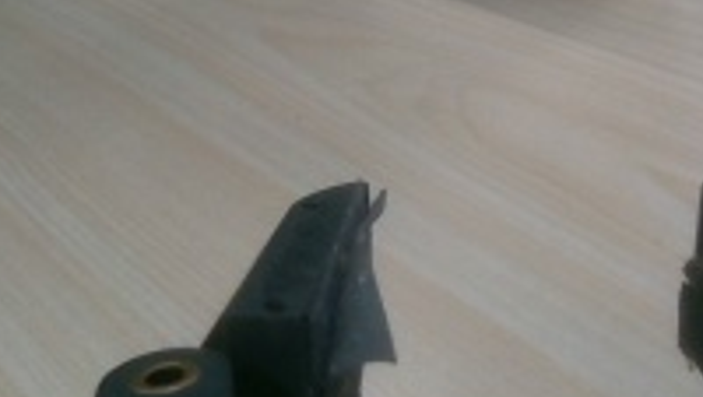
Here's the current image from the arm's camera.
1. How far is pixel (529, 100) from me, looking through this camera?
23.9 cm
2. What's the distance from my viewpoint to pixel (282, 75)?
27.0 cm
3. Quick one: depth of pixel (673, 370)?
15.5 cm
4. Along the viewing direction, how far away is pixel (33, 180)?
24.3 cm
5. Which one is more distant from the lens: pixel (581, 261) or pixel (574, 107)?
pixel (574, 107)
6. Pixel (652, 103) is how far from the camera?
22.8 cm
